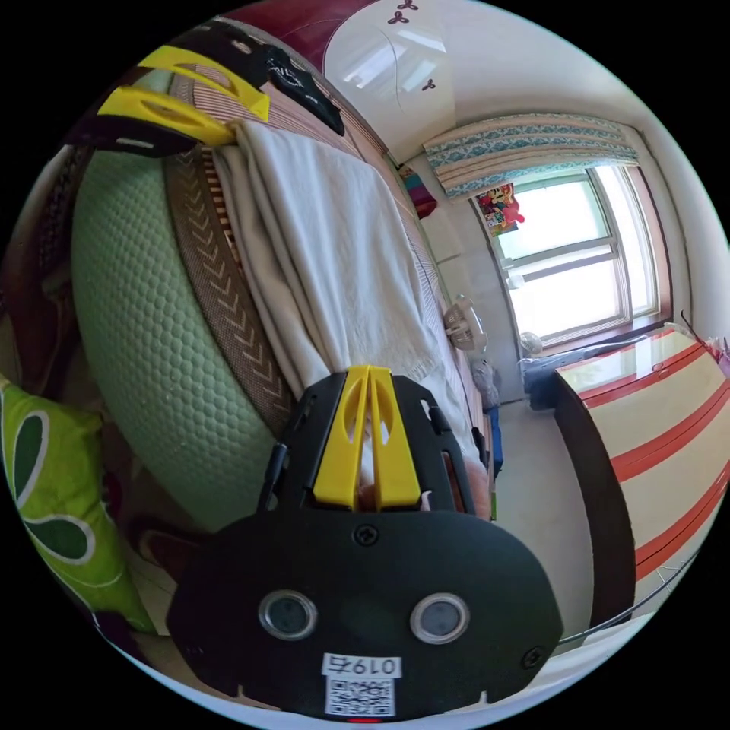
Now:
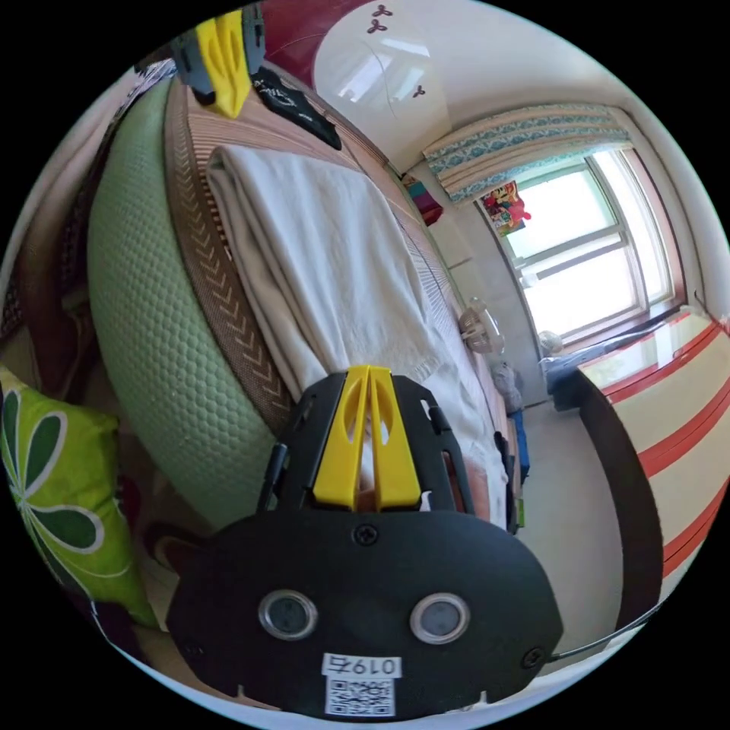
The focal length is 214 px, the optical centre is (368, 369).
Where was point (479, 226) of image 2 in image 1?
[471, 224]
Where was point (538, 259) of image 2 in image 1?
[527, 262]
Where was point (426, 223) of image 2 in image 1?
[419, 216]
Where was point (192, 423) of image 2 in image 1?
[188, 428]
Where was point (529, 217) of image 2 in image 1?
[522, 219]
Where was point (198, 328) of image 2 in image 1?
[194, 323]
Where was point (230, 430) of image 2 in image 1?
[229, 434]
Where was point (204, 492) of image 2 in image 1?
[203, 499]
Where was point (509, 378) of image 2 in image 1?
[488, 375]
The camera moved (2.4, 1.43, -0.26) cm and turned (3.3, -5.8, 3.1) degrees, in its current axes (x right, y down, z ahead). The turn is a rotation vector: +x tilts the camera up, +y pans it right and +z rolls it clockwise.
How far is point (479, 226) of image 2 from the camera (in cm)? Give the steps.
Match in image 1: (471, 224)
Lens distortion: too large to triangulate
Estimated depth ≈ 182.1 cm
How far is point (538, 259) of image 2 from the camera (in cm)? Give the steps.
Match in image 1: (527, 262)
Lens distortion: too large to triangulate
Estimated depth ≈ 191.5 cm
